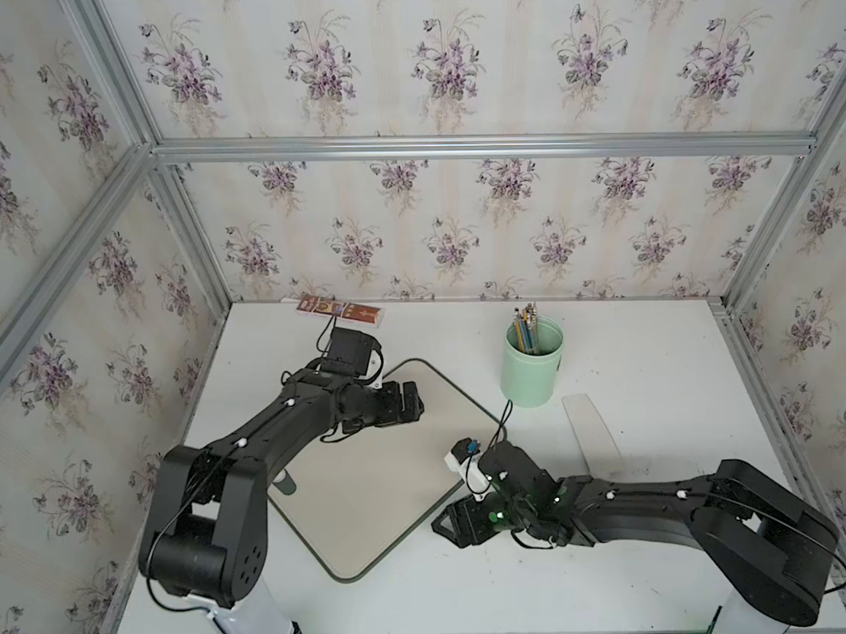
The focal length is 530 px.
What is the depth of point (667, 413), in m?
1.041
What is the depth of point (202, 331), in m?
1.177
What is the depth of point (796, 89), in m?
0.922
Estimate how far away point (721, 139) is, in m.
0.955
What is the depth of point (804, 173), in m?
1.003
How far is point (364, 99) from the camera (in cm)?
93.4
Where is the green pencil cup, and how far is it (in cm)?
(528, 379), 101.6 cm
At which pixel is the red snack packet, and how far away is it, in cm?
(309, 304), 120.5 cm
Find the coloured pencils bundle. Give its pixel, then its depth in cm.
(525, 322), 95.4 cm
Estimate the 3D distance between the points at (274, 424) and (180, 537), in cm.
13.7
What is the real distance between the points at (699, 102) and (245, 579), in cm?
100.0
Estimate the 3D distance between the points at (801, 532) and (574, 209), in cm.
79.4
